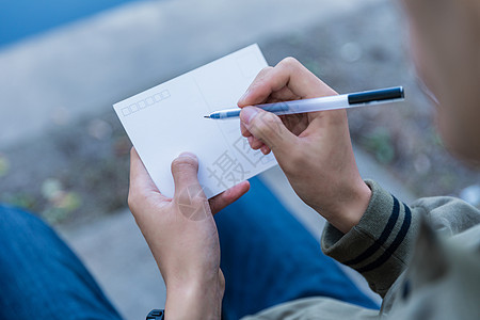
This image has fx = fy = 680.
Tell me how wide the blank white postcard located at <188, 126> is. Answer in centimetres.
Approx. 14.1 centimetres

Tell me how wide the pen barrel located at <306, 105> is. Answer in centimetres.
Approx. 1.0 centimetres

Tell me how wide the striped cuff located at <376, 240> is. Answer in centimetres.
Approx. 7.3 centimetres

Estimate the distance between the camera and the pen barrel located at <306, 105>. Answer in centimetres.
Approx. 55.0 centimetres

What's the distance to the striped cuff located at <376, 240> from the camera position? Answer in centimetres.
Approx. 55.5 centimetres

